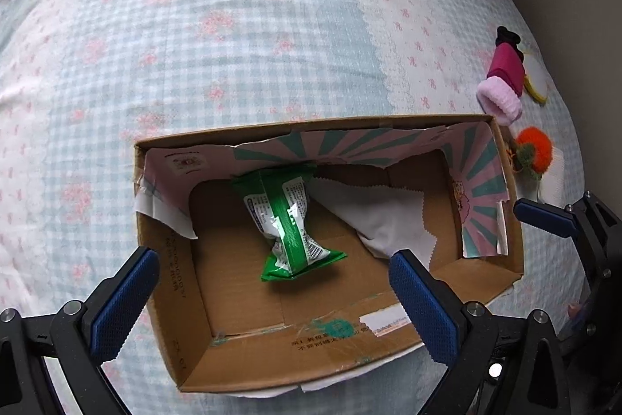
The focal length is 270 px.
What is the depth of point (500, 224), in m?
0.199
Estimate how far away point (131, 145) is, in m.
0.260
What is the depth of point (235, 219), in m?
0.251
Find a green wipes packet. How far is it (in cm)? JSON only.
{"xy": [273, 194], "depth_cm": 22.6}
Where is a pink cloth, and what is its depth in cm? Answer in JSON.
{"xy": [497, 98], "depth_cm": 27.9}
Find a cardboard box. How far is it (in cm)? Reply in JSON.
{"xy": [229, 330], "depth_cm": 22.8}
